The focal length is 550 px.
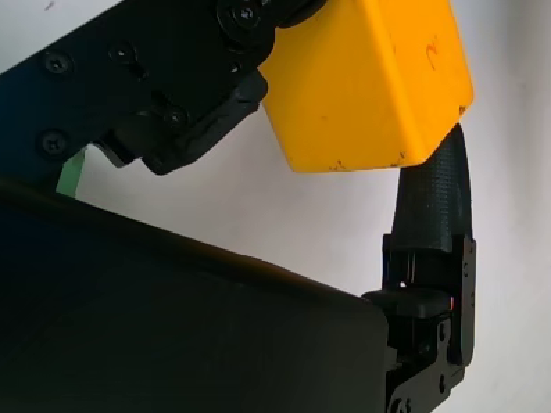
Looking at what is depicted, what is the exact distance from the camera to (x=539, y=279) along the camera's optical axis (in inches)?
19.46

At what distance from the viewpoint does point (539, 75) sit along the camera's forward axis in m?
0.380

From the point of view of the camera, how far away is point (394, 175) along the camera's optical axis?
0.324m

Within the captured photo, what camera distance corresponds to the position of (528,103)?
0.383m

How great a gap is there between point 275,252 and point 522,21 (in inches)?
9.03

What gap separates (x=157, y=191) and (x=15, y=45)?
79 mm

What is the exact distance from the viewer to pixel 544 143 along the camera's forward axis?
0.416 m

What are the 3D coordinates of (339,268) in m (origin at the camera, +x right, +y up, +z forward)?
(0.038, -0.036, 0.326)

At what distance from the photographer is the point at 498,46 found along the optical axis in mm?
340

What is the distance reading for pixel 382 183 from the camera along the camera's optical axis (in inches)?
12.62

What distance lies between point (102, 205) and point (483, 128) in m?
0.255

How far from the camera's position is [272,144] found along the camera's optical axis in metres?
0.266

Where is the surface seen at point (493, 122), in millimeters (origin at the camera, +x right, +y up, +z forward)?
(152, 59, 365)

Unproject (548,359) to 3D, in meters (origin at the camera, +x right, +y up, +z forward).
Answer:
(0.300, -0.170, 0.578)

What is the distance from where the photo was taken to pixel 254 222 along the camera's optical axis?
0.908 feet
